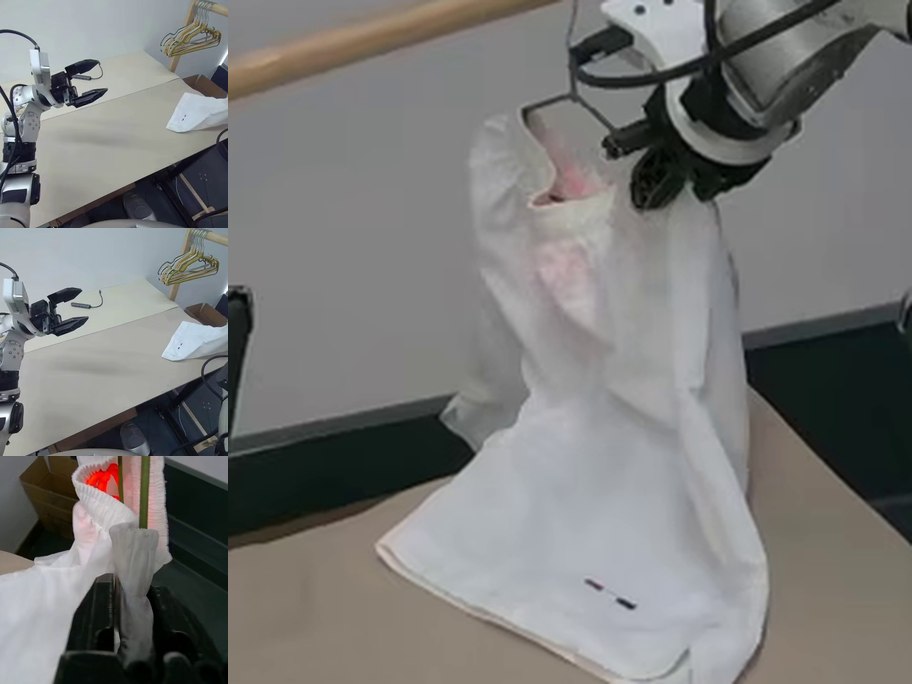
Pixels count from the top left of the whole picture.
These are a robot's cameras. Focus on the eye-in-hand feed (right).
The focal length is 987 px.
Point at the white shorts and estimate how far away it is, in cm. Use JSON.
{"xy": [607, 419], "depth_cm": 64.7}
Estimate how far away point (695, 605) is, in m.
0.483
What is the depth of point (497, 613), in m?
0.525
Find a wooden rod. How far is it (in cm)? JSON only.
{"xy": [309, 59], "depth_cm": 64.7}
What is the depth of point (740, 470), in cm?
54.2
